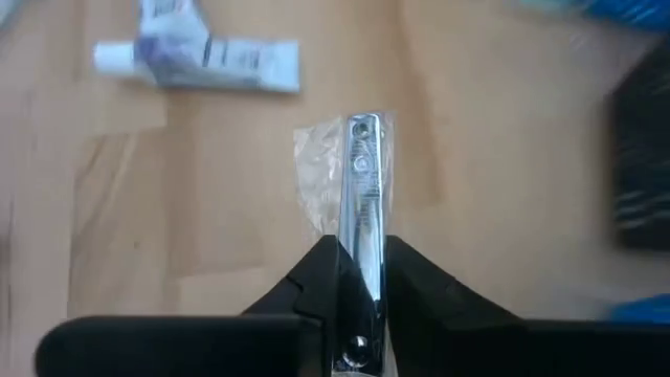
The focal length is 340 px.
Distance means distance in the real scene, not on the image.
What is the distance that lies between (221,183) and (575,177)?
0.606ft

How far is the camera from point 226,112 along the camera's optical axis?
0.18 m

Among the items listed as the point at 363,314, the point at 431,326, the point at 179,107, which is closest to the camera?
the point at 431,326

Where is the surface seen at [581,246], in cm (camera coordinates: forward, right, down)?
(16.9, 12.5, 2.8)

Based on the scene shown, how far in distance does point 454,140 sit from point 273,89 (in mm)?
100

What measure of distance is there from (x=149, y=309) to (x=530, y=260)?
0.18 metres

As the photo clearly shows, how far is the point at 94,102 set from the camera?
182 mm

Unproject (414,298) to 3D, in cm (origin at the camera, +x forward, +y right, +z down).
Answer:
(7.1, 1.7, 2.3)

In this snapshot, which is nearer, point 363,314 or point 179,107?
point 363,314

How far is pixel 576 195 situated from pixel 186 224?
7.85 inches

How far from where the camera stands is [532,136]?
0.18 m

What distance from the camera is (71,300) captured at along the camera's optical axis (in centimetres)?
15.6

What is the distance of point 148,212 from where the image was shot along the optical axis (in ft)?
0.55

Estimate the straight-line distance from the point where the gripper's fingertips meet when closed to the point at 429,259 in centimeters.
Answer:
6.9

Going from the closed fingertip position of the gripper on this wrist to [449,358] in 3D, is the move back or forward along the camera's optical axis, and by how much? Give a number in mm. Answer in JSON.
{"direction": "back", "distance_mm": 53}

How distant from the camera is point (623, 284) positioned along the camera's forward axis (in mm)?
164

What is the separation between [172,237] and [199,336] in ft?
0.48

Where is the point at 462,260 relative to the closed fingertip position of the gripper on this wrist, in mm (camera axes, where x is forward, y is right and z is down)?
(56, 53, 16)

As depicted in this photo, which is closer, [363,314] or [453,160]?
[363,314]

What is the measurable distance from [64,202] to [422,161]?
182mm

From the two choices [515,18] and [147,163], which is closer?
[147,163]

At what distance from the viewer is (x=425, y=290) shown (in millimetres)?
69

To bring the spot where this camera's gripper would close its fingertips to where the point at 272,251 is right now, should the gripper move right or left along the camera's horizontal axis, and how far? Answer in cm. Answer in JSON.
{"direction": "left", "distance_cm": 3.9}

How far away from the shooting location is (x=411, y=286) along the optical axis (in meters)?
0.07

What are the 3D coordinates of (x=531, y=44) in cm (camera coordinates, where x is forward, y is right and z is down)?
(19.9, 11.8, -8.6)

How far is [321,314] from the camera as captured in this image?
61 millimetres

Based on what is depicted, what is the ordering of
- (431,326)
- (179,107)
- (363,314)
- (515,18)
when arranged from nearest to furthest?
(431,326) < (363,314) < (179,107) < (515,18)
